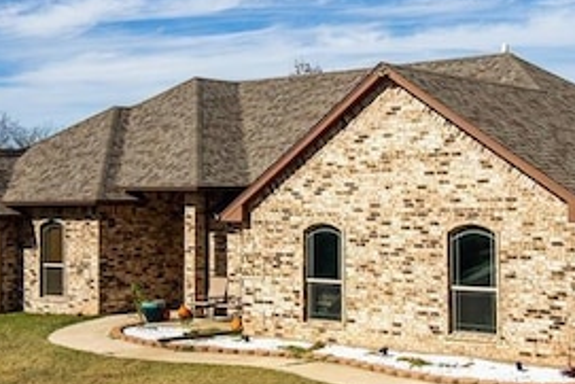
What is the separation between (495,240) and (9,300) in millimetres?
14585

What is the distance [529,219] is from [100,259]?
12.2m

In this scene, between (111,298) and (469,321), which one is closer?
(469,321)

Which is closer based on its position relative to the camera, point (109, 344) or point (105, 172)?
point (109, 344)

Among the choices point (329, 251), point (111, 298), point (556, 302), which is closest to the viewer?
point (556, 302)

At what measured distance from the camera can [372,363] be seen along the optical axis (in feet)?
54.4

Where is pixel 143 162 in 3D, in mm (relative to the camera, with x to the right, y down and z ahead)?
(-3900, -801, 25718)

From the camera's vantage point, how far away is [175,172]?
24294 millimetres

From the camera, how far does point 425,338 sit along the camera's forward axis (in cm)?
1760

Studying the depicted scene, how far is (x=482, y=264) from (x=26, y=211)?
45.3ft

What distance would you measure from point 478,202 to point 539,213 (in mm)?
1163

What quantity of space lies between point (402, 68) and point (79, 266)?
11.0 m

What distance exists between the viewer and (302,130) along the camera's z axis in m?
26.1

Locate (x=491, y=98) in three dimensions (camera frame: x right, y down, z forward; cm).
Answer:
(417, -191, 1960)

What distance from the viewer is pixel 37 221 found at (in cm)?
2565

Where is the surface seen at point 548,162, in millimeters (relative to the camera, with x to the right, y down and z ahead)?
(4565, -519, 16744)

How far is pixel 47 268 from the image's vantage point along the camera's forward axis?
84.0 feet

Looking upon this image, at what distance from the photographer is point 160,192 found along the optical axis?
24.4 meters

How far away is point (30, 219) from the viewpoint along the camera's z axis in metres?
25.8

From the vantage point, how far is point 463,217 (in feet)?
56.0

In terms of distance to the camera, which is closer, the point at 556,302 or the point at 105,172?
the point at 556,302

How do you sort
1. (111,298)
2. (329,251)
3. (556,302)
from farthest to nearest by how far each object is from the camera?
1. (111,298)
2. (329,251)
3. (556,302)

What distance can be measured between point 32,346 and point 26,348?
0.64ft
